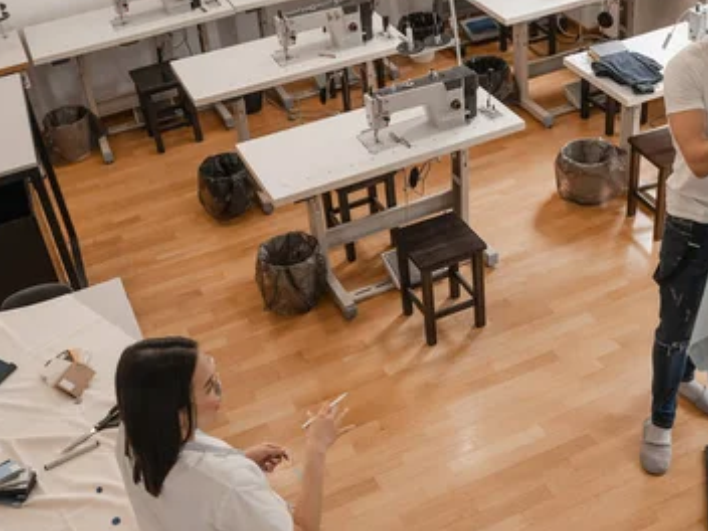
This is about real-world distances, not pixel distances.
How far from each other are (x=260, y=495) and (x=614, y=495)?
1.78 metres

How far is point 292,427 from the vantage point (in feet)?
12.0

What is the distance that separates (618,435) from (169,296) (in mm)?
2219

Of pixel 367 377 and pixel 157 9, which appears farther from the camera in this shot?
pixel 157 9

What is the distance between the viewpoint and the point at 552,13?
510 centimetres

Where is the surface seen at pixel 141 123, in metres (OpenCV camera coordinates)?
(-1.37, -0.92, 6.05)

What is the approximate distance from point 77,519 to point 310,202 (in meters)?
2.15

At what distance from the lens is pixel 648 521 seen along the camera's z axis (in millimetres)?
3029

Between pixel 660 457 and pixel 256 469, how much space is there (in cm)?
188

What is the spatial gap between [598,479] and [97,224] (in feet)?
10.3

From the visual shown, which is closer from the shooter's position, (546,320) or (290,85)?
(546,320)

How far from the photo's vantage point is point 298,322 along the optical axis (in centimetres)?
420

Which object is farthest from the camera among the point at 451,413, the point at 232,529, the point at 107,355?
the point at 451,413

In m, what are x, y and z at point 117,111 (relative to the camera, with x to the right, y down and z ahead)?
(-1.55, -1.01, 6.16)

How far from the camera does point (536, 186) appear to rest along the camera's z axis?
16.1 feet

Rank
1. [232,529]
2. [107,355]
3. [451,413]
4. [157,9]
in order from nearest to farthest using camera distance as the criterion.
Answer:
[232,529] → [107,355] → [451,413] → [157,9]

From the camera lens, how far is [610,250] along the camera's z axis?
4348 millimetres

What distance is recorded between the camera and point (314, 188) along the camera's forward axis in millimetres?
3714

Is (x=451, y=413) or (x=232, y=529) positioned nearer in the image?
(x=232, y=529)

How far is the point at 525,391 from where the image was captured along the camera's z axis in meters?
3.63

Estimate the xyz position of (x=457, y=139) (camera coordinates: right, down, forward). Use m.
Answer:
(0.44, -0.53, 3.88)

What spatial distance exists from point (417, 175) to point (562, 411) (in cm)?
146

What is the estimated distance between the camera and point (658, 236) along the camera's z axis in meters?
4.38
